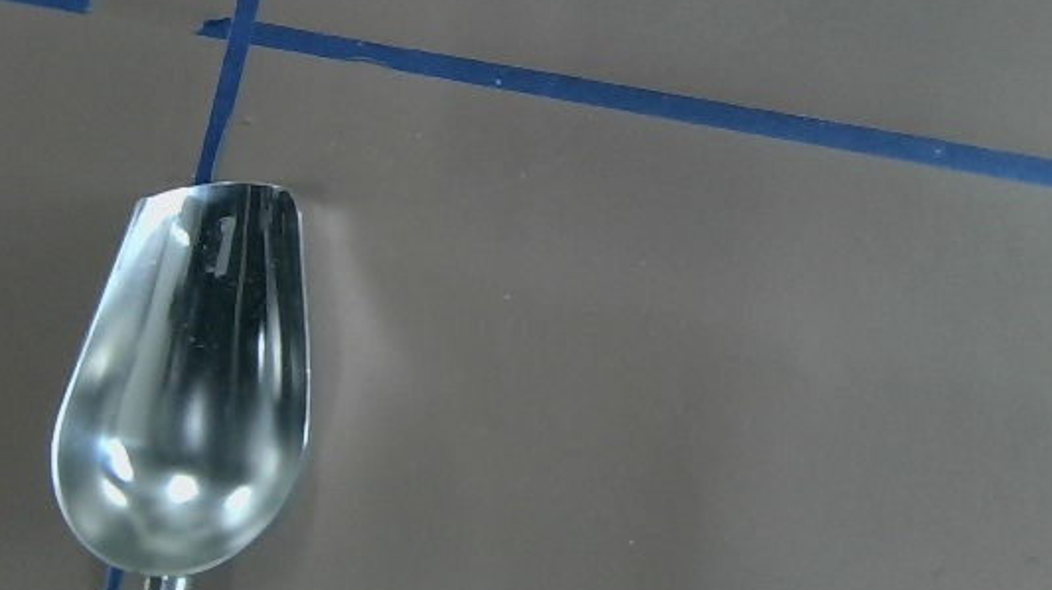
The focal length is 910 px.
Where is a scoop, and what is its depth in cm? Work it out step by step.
Location: (182, 421)
Edges: (130, 571), (274, 186)
Size in pixels = √((274 - 130)² + (571 - 186)²) = 411 px
Physical size ≈ 15.3 cm
Distance from the camera = focal length × physical size / size in pixels = 910 × 15.3 / 411 = 33.9 cm
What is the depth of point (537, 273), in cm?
36.0
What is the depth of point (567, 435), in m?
0.353
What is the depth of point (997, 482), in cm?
33.0
